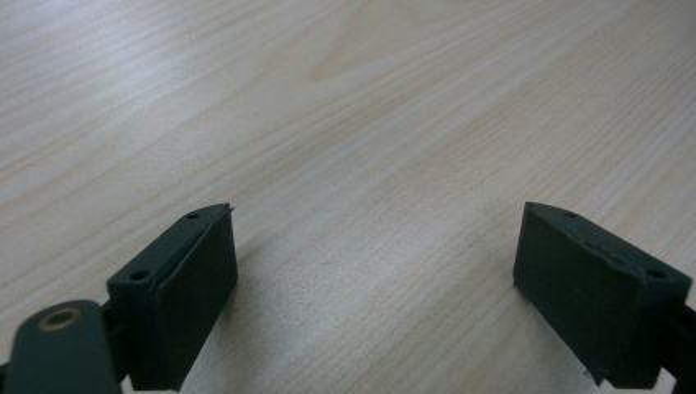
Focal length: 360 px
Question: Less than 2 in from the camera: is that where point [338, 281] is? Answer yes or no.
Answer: No.

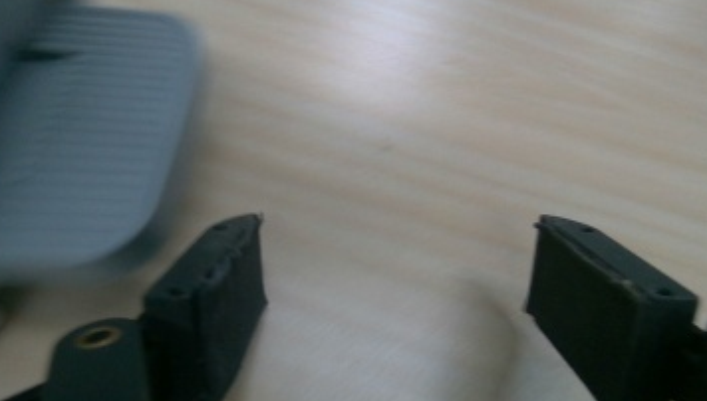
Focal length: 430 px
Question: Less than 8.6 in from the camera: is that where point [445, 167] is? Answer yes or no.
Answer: Yes.

